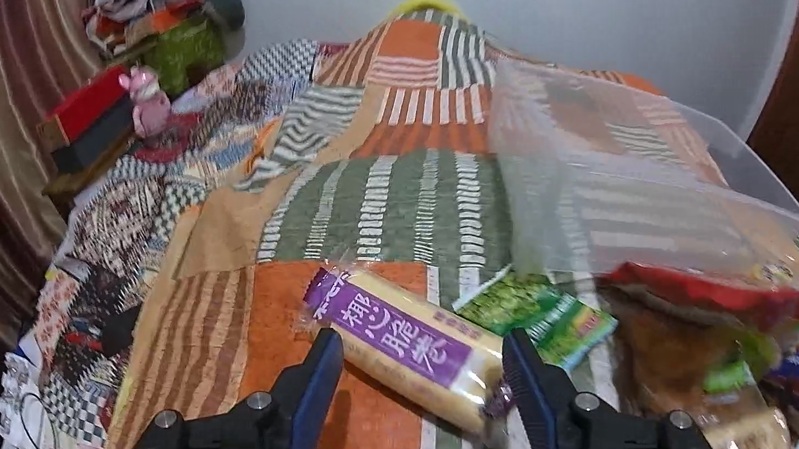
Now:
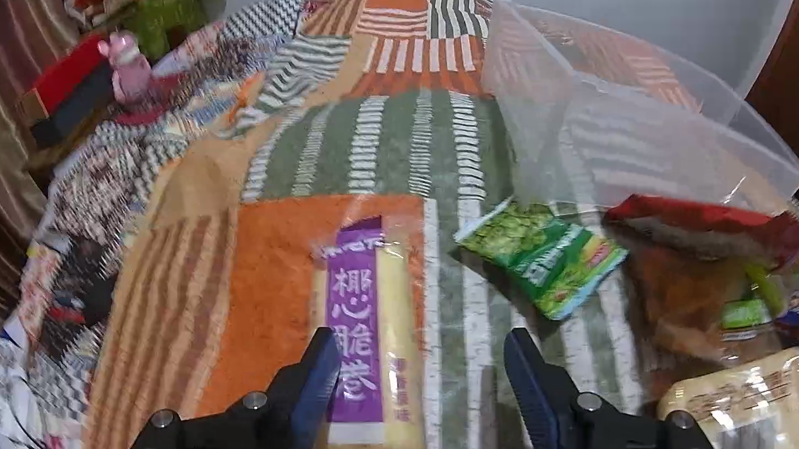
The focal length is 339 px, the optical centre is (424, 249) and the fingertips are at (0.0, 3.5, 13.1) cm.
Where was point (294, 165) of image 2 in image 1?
[306, 229]
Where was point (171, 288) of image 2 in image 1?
[194, 337]
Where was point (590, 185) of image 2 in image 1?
[586, 250]
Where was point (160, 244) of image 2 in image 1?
[183, 294]
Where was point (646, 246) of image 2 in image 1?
[639, 310]
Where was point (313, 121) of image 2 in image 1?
[326, 184]
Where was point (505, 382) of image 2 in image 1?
[497, 433]
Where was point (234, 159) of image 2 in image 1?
[251, 218]
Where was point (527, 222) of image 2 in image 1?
[522, 293]
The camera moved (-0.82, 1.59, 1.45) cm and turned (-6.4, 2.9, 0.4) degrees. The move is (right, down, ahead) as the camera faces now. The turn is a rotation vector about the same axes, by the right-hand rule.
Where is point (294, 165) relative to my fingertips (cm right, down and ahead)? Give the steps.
Match in image 1: (306, 229)
Lens distortion: too large to triangulate
Depth: about 19.7 cm
Right of the camera: about -8.2 cm
Down from the camera: about -5.3 cm
From the fingertips = (right, down, depth) - fingertips = (-8.2, -5.3, 19.7) - (0.0, 3.5, 13.1) = (-8.2, -8.8, 6.6) cm
If I closed now, would that point be between the fingertips? no
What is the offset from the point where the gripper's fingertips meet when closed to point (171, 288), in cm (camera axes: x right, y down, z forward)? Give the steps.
Match in image 1: (194, 337)
Lens distortion: too large to triangulate
Depth: about 17.7 cm
Right of the camera: about -16.7 cm
Down from the camera: about 2.6 cm
From the fingertips = (right, down, depth) - fingertips = (-16.7, 2.6, 17.7) - (0.0, 3.5, 13.1) = (-16.7, -0.9, 4.6) cm
If I closed now, would that point be between the fingertips? no
